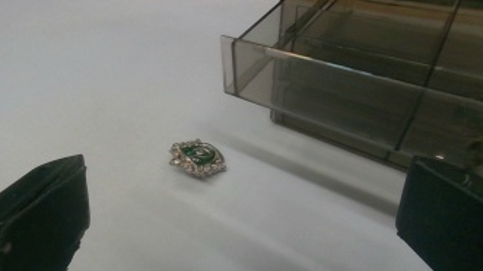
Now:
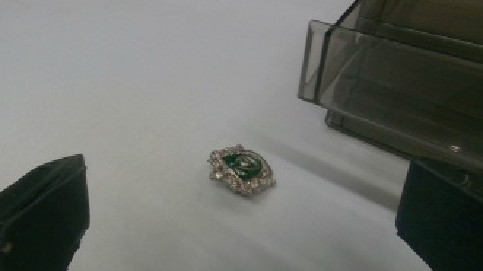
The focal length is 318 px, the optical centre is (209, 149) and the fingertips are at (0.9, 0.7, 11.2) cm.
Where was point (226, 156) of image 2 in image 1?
[185, 147]
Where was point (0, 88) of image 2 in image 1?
out of view
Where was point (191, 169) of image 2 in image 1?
[156, 159]
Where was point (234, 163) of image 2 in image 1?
[191, 152]
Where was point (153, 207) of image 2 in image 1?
[124, 190]
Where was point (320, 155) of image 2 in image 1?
[264, 144]
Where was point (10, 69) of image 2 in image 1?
[5, 84]
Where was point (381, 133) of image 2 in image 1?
[312, 125]
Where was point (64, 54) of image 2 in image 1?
[53, 70]
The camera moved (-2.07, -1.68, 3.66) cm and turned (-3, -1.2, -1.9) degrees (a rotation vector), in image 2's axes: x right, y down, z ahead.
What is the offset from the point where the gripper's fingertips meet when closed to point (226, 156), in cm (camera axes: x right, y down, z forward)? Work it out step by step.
Same point in image 1: (185, 147)
Lens distortion: small
Without the rotation = (185, 147) rotated by (3, 1.2, 1.9) degrees = (192, 130)
Shift in x = 192 - 226 = -34 px
Pixels from centre = 192 - 209 = -17 px
Depth = (focal length * move right - pixels from centre * move ahead) / shift = (318 * (-2.07) - (-17) * 3.66) / (-34) = (-658.26 - (-62.22)) / (-34) = -596.04 / (-34) = 17.5 cm
Right of the camera = (x - centre x) * depth / focal length = (226 - 209) * 17.5 / 318 = 0.9 cm
Down from the camera = (y - centre y) * depth / focal length = (156 - 149) * 17.5 / 318 = 0.4 cm
Offset = (right, down, depth) - fingertips = (0.9, 0.4, 17.5) - (0.9, 0.7, 11.2) = (0.0, -0.3, 6.3) cm
Between the fingers? no
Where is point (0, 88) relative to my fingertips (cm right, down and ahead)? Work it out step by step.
Same point in image 1: out of view, so can't triangulate
Estimated depth ~ 25.3 cm
Right of the camera ~ -16.8 cm
Down from the camera ~ -5.0 cm
Offset = (right, down, depth) - fingertips = (-16.8, -5.0, 25.3) - (0.9, 0.7, 11.2) = (-17.7, -5.7, 14.1) cm
Between the fingers? no
